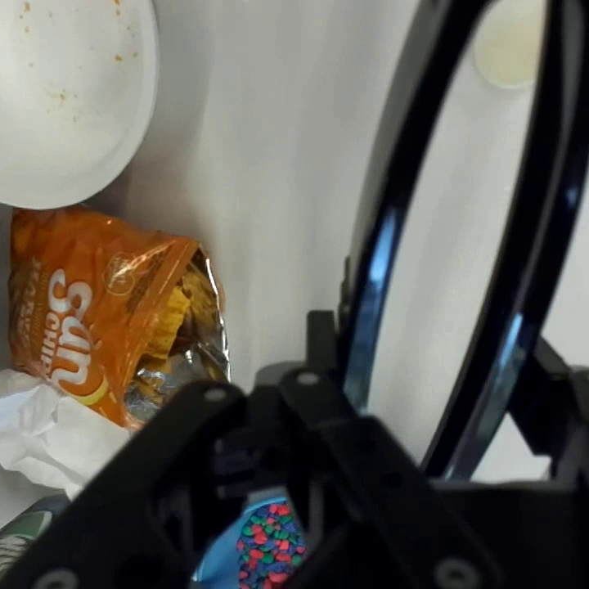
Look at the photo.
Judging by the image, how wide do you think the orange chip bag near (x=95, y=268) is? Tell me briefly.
Probably around 9.3 cm.
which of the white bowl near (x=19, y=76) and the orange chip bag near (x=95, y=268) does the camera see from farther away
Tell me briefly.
The white bowl.
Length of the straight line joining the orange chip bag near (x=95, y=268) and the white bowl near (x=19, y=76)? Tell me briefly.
About 13.5 cm, straight-line.
